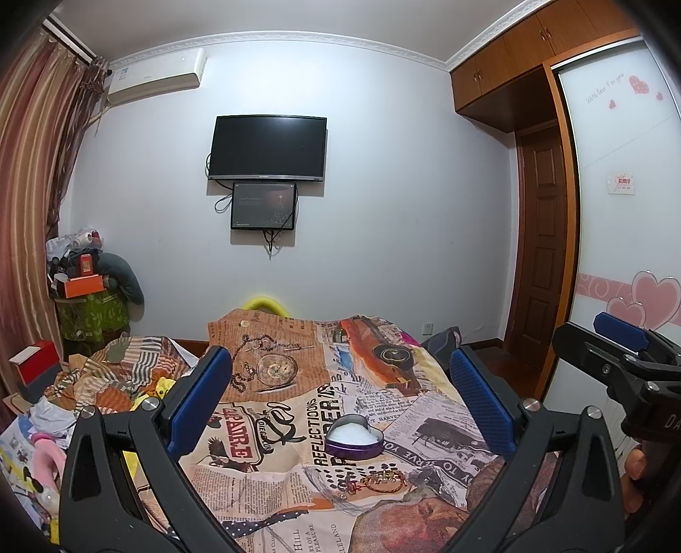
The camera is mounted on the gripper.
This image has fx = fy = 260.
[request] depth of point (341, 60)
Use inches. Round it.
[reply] 57 in.
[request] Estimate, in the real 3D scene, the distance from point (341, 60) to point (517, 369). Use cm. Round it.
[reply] 273 cm.
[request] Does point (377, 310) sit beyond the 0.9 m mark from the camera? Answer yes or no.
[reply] Yes.
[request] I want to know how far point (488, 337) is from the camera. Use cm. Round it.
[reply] 208 cm.
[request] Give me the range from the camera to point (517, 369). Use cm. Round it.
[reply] 165 cm.
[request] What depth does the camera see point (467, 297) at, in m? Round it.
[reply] 1.94 m.
